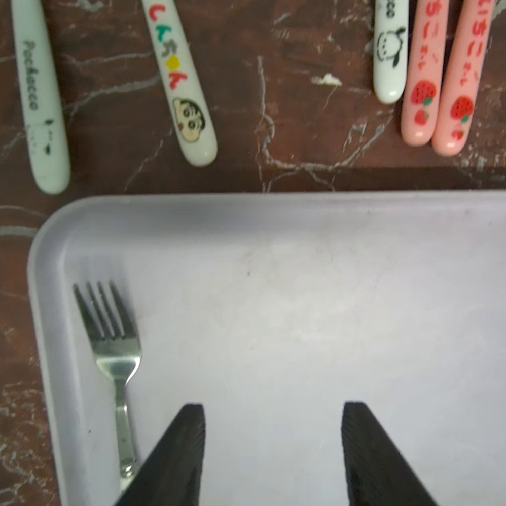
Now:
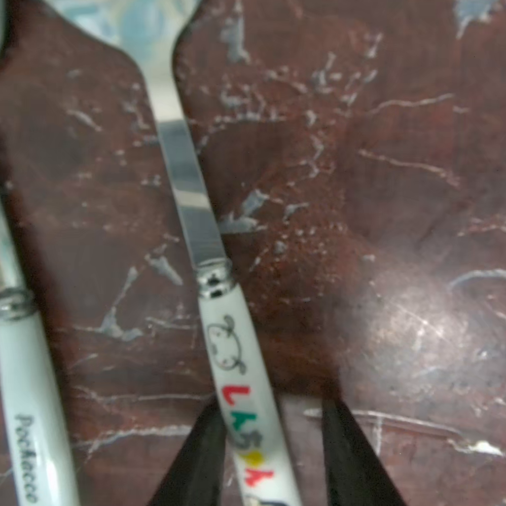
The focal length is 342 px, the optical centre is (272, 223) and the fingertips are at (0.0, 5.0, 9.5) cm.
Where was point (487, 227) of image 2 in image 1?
out of view
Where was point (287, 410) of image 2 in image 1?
[201, 60]
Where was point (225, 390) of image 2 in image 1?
[150, 10]
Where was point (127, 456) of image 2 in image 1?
[98, 115]
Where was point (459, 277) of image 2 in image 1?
out of view
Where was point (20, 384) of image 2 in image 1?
[26, 17]
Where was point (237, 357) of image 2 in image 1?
out of view
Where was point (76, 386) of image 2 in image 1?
[61, 53]
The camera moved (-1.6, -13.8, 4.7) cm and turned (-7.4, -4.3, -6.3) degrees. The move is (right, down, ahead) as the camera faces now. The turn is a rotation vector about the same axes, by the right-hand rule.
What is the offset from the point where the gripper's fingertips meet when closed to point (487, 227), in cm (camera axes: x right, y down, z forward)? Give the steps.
In image 1: out of view, so can't triangulate
Depth by eye ≈ 7.8 cm
Right of the camera = (x − centre x) × depth / focal length = (487 − 272) × 7.8 / 342 = 4.9 cm
Down from the camera = (y − centre y) × depth / focal length = (227 − 223) × 7.8 / 342 = 0.1 cm
Offset = (right, down, depth) − fingertips = (4.9, 0.1, 7.8) − (0.0, 5.0, 9.5) = (4.9, -4.9, -1.7) cm
If I closed now, would that point be between the fingertips? no
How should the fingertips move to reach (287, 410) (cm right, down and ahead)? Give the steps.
In image 1: (201, 60)
Lens distortion: small
With the camera's turn undone = (201, 60) rotated by (7.4, 4.3, 6.3) degrees = (245, -2)
Disparity in y = -2 − 410 = -412 px
Pixels from centre = -2 − 223 = -225 px
Depth = (focal length × move down − pixels from centre × move ahead) / disparity = (342 × (-13.8) − (-225) × 4.7) / (-412) = (-4719.6 − (-1057.5)) / (-412) = -3662.1 / (-412) = 8.9 cm
Right of the camera ≈ 0.4 cm
Down from the camera ≈ 4.6 cm
Offset = (right, down, depth) − fingertips = (0.4, 4.6, 8.9) − (0.0, 5.0, 9.5) = (0.4, -0.4, -0.6) cm
If I closed now, would that point be between the fingertips? yes
